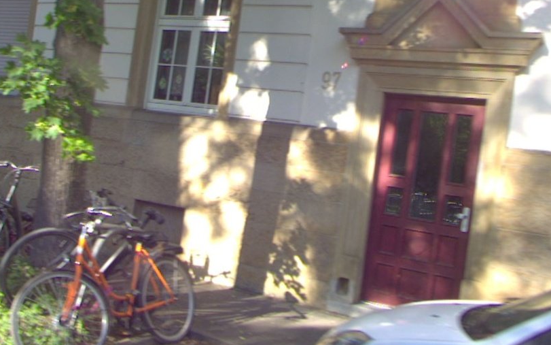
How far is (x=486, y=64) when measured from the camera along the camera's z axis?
6759 mm

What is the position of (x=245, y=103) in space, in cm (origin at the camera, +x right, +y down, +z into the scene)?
(-37, -80, 808)

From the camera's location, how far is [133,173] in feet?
28.3

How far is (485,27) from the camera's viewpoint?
262 inches

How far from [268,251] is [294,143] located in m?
1.23

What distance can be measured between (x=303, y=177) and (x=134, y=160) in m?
2.41

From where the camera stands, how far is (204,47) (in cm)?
909

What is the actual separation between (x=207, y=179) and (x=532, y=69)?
3817 mm

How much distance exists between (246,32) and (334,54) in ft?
3.85

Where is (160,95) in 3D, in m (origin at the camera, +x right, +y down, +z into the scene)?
(-1.68, -1.08, 9.69)

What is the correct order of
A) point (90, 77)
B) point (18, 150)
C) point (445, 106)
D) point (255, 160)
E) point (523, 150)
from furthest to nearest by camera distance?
point (18, 150) > point (255, 160) > point (445, 106) > point (523, 150) > point (90, 77)

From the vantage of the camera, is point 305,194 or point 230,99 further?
point 230,99

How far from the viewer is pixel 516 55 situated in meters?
6.59

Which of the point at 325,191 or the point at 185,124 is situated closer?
the point at 325,191

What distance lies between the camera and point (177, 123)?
841cm

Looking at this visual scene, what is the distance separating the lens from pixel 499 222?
6693 mm

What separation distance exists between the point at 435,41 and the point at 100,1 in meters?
3.47

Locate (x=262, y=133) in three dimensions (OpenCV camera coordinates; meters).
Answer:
(-0.16, -0.44, 7.87)

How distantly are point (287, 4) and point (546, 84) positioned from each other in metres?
2.99

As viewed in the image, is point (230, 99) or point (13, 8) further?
point (13, 8)

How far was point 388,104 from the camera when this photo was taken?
7511 mm

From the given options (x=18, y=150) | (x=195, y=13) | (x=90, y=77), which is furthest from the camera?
(x=18, y=150)

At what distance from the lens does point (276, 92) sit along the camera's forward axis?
26.0ft
